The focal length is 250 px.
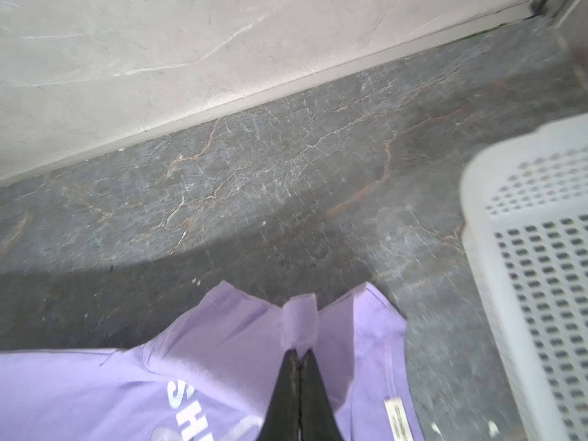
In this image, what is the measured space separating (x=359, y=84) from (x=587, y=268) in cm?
29.4

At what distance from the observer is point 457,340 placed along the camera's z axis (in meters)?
0.233

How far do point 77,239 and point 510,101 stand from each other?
0.586 m

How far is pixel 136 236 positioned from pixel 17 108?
0.218 m

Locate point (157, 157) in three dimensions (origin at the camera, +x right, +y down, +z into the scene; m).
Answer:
(-0.200, -0.086, 0.371)

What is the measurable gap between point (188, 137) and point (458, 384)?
0.424m

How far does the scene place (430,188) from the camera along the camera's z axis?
0.884ft

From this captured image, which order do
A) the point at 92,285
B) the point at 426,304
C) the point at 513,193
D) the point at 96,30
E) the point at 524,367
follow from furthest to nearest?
the point at 92,285 > the point at 96,30 > the point at 426,304 > the point at 513,193 > the point at 524,367

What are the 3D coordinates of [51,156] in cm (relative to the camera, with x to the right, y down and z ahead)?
(-40.1, -10.0, 42.4)

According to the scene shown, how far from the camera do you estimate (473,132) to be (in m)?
0.271

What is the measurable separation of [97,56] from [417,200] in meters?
0.395

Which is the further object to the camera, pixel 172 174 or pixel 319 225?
pixel 172 174

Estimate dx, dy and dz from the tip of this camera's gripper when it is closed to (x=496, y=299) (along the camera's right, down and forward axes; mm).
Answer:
(121, -5, 52)

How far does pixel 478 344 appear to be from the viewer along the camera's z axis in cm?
22.8

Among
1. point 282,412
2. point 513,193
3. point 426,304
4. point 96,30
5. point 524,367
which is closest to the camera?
point 282,412

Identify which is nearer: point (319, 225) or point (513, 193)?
point (513, 193)

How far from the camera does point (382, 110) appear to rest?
0.304m

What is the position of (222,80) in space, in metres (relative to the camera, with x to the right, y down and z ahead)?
(-0.099, -0.181, 0.346)

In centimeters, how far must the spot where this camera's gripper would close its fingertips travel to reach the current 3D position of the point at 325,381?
1.9

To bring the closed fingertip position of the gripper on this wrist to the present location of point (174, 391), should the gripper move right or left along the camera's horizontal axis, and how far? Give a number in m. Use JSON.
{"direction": "left", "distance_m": 0.136}

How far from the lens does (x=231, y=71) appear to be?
33.6 cm

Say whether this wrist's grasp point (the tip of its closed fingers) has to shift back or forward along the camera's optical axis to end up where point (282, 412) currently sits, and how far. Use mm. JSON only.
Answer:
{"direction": "back", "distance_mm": 30}

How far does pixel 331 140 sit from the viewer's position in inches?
12.25

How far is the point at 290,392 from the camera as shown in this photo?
0.071 m

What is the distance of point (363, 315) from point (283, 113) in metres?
0.258

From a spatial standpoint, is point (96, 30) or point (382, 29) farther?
point (382, 29)

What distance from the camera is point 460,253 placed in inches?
9.79
